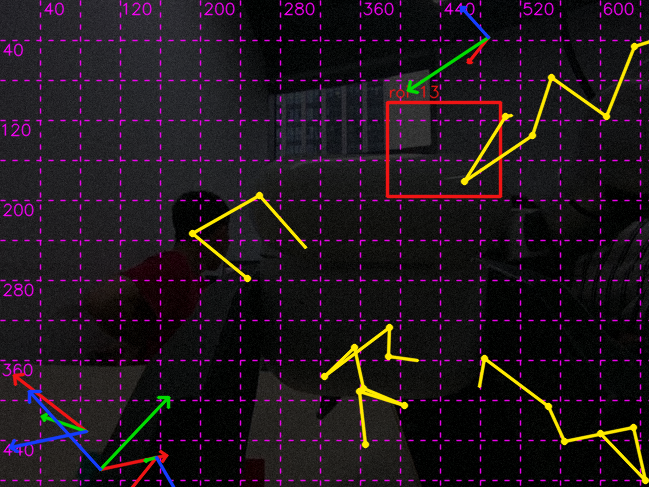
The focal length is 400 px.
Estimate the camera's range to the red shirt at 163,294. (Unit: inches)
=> 40.0
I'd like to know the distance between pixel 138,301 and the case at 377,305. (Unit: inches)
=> 39.5
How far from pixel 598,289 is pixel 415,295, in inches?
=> 46.5
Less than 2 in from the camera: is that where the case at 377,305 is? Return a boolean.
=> False
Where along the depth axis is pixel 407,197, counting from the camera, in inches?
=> 3.0
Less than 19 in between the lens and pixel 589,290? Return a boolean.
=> False
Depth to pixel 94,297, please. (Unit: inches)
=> 36.6
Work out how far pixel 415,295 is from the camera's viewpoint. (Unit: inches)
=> 3.4
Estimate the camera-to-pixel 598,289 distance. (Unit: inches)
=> 40.5
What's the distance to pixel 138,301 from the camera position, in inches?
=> 38.4
